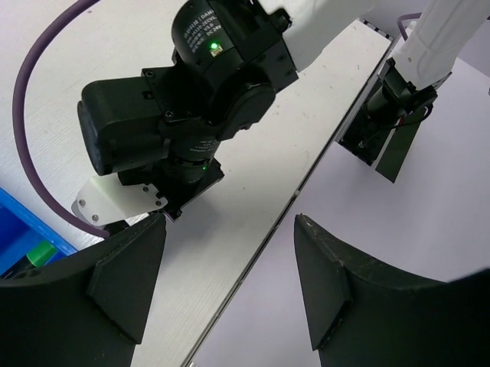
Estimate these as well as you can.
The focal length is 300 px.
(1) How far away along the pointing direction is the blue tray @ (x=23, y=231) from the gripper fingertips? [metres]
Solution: 0.111 m in the pointing direction.
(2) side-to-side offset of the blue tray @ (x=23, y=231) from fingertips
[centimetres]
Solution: Something like 27.0 cm to the left.
